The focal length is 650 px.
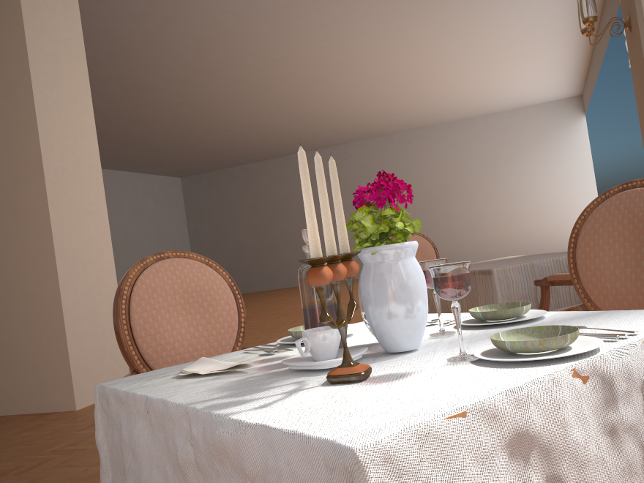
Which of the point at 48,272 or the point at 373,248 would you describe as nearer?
the point at 373,248

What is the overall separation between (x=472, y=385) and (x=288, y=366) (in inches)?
13.9

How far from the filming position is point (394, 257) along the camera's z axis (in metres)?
1.03

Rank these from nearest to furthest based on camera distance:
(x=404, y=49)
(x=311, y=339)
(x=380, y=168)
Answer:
(x=311, y=339), (x=404, y=49), (x=380, y=168)

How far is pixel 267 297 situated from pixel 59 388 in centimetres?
1142

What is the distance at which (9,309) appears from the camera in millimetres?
4835

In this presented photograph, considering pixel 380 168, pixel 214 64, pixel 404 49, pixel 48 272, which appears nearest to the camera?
pixel 48 272

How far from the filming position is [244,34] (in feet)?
29.1

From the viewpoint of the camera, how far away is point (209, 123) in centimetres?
1392

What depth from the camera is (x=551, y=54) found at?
489 inches

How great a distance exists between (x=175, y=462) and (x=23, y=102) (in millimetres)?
4490

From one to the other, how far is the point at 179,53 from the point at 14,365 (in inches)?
226

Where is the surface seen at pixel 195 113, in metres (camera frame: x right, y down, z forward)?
(-2.52, -2.55, 12.84)

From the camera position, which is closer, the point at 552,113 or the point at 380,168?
the point at 552,113

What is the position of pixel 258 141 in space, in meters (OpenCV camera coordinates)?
(-1.65, -2.60, 16.83)

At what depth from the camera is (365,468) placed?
587 millimetres

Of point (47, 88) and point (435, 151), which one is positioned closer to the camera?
point (47, 88)

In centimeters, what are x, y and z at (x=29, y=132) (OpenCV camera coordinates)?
(-214, -80, 472)

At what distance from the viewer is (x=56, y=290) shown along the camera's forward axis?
4.68 m

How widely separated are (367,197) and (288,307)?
10.7 metres

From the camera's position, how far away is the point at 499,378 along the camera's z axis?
78cm

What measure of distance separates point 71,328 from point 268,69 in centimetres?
694

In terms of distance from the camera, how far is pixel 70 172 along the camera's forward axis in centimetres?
496
